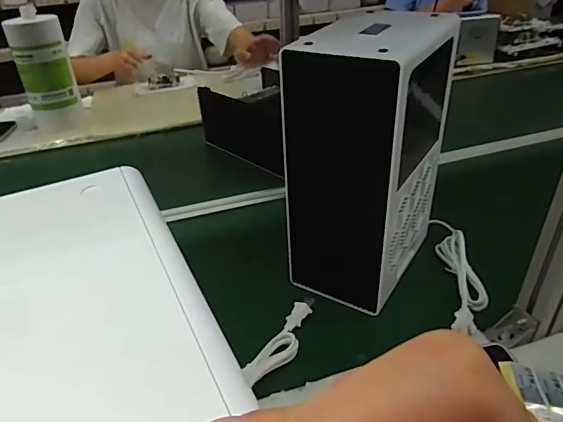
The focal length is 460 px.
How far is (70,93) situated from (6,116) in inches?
11.81

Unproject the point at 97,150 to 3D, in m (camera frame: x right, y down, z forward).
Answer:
(-0.474, -0.154, 1.186)

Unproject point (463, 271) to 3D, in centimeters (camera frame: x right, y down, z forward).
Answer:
(26.1, 8.8, 67.2)

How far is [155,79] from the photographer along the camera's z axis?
1451 mm

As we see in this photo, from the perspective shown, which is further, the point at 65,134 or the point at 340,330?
the point at 65,134

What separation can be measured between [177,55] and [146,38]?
11.3 centimetres

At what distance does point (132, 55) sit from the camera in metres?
1.304

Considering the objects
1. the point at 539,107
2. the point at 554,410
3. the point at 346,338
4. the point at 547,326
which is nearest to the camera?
the point at 554,410

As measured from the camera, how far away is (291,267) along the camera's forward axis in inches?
26.56

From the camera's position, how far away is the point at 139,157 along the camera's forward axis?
1.204m

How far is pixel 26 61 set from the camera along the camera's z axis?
1.104 meters

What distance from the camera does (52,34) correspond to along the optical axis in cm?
111.4

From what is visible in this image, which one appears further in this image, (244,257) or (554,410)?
(244,257)

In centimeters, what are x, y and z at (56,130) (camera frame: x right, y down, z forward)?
(-60.1, -21.6, 123.1)

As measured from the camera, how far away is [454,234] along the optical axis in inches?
28.53

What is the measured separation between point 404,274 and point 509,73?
1095 mm

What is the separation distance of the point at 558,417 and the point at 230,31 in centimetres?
138.4

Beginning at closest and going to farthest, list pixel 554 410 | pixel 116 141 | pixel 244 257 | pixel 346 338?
pixel 554 410 → pixel 346 338 → pixel 244 257 → pixel 116 141

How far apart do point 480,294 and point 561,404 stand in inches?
7.00

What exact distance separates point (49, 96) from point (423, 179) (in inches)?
37.69

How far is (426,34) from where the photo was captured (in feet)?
1.731

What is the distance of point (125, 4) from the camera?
58.85 inches

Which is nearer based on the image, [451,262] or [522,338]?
[522,338]
